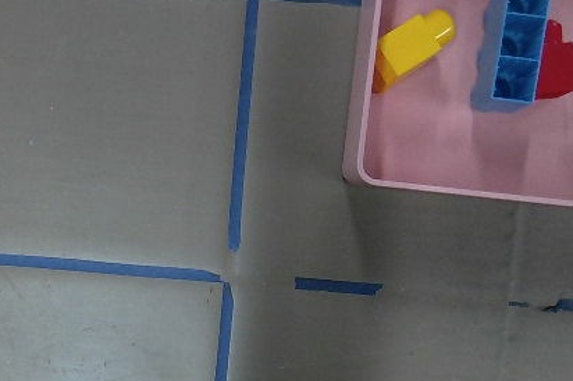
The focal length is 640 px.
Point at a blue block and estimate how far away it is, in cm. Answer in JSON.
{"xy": [518, 11], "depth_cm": 50.5}
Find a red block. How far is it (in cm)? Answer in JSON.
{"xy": [558, 79], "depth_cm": 50.3}
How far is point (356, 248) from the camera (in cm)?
54.7
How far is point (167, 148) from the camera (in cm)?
54.5
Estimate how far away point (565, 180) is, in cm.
53.7
